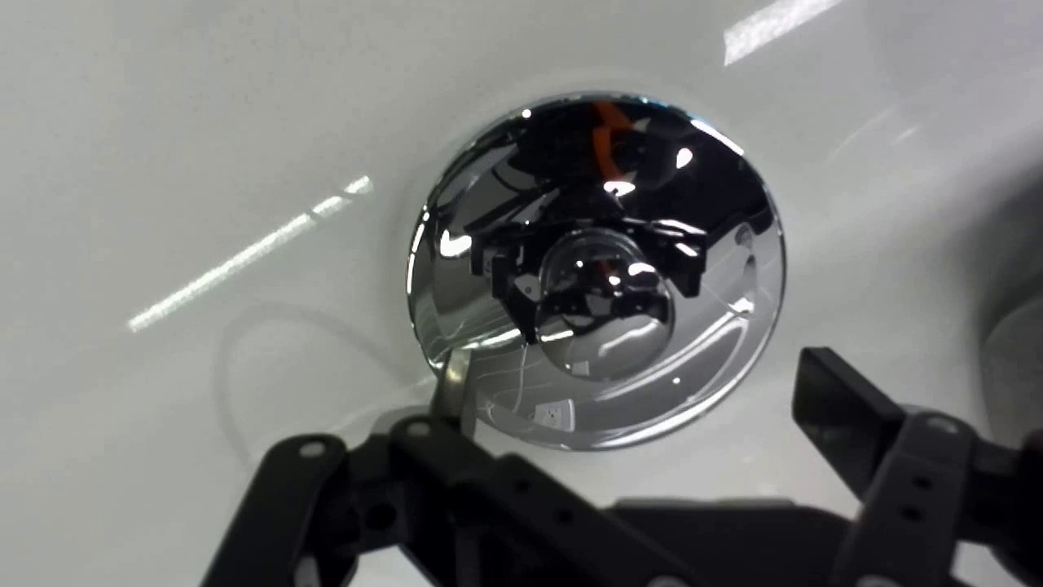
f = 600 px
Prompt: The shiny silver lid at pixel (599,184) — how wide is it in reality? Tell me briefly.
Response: It measures about 128 mm.

